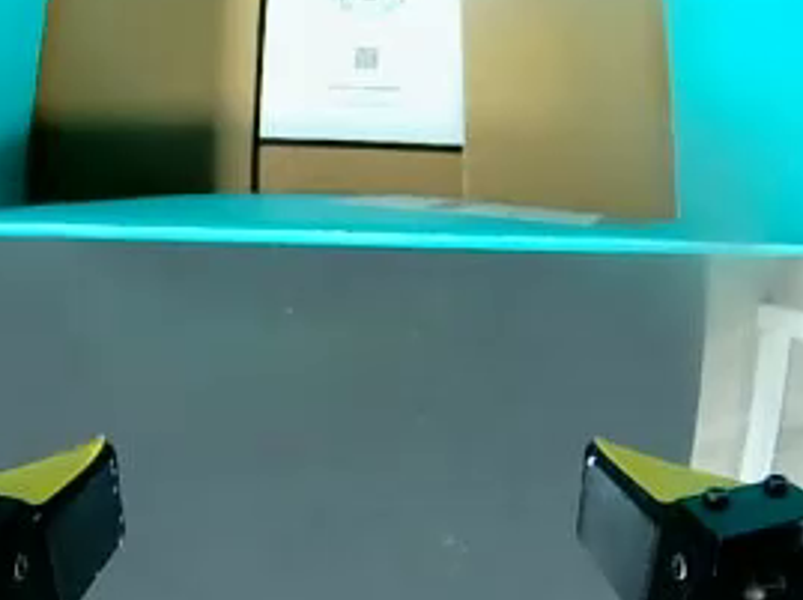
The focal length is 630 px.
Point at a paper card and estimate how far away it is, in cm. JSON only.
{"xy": [365, 13], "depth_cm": 35.0}
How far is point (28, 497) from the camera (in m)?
0.082
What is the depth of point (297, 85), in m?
0.349
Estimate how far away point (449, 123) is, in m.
0.350
